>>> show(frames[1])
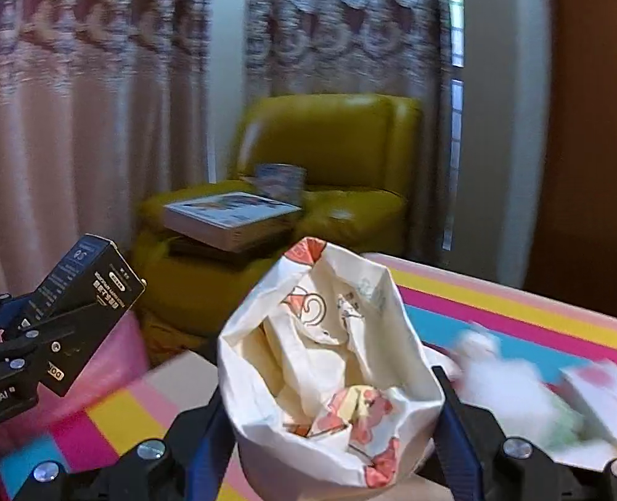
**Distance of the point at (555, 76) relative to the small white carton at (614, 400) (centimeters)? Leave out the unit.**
58.4

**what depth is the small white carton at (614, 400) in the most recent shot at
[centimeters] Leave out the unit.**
21.2

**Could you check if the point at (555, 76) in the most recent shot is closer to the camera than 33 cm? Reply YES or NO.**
NO

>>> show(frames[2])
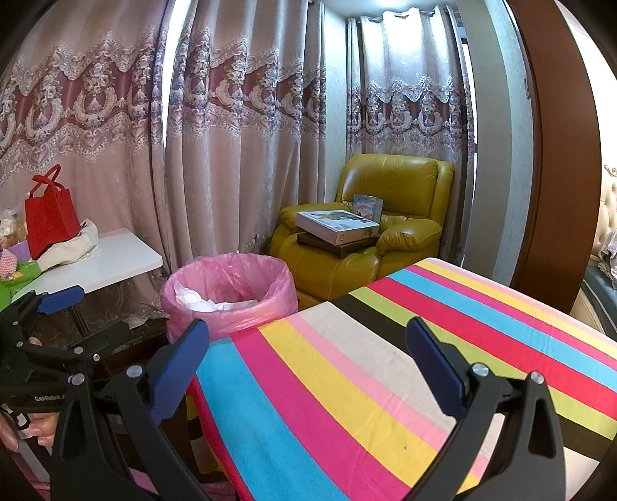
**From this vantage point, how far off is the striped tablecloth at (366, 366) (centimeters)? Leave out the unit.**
26.2

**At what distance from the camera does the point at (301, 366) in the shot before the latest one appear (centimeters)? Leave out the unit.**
9.6

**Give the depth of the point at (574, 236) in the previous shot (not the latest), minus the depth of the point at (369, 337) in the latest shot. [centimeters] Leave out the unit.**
28.7

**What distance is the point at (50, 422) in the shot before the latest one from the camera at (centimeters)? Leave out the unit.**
26.3

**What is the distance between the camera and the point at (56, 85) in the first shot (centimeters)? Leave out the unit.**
94.6

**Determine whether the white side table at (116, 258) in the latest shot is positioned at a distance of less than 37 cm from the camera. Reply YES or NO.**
NO

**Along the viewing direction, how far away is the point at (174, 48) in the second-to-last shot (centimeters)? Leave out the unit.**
140.9

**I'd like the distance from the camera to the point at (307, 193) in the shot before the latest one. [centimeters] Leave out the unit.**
156.9

